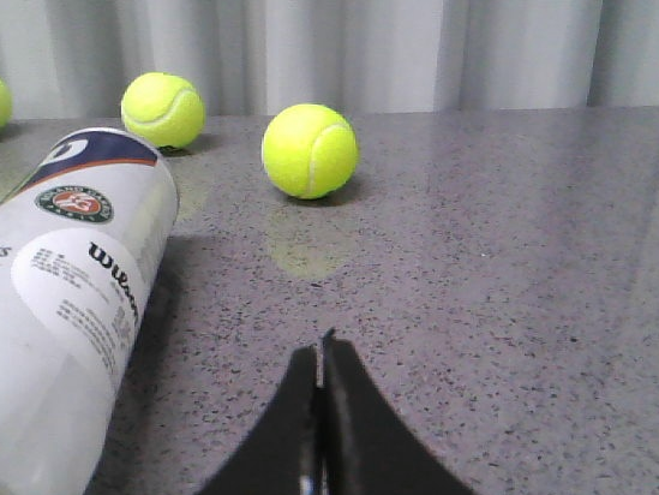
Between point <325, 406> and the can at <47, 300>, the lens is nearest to point <325, 406>.
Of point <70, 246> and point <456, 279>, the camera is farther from point <456, 279>.
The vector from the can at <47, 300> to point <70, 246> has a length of 32mm.
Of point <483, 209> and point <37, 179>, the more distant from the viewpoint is point <483, 209>.
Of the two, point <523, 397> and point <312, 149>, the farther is point <312, 149>.
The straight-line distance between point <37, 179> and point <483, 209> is 282mm.
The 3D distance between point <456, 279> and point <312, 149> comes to 127mm.
